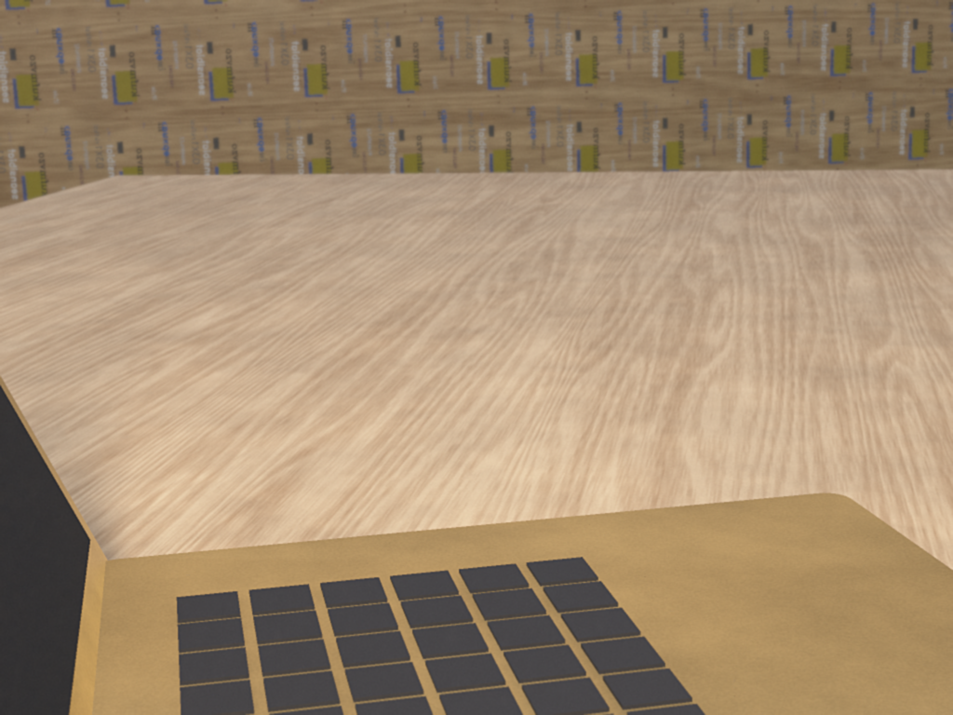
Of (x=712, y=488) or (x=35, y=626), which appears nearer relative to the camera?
(x=35, y=626)

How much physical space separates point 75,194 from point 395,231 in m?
0.430

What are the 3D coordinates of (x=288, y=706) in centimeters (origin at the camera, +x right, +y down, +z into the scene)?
(-4.2, 7.7, 34.3)

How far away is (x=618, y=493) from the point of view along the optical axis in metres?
0.525

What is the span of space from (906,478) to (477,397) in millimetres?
196

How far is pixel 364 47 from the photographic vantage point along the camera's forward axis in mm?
3138

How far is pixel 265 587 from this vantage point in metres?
0.416

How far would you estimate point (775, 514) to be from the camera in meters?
0.463

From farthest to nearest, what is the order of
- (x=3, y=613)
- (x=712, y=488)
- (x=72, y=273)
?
(x=72, y=273) > (x=712, y=488) > (x=3, y=613)

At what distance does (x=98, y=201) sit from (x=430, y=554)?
3.302 ft

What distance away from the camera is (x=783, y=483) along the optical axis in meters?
0.530

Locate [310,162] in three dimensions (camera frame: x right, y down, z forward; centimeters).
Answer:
(-34.0, -39.9, 316.7)

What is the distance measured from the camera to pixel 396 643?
37.5 centimetres

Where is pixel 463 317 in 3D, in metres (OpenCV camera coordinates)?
(-0.007, -0.022, 0.825)

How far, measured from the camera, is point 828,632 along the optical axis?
14.83 inches

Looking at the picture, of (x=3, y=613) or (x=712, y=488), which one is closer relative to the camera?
(x=3, y=613)

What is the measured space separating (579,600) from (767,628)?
0.160ft

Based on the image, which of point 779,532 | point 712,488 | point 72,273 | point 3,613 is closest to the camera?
point 3,613

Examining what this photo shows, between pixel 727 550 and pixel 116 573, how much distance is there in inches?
6.71

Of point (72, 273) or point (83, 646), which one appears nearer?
point (83, 646)

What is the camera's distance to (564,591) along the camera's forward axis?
15.94 inches

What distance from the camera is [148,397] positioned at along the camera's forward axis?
67.4 cm

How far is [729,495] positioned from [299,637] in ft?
0.624
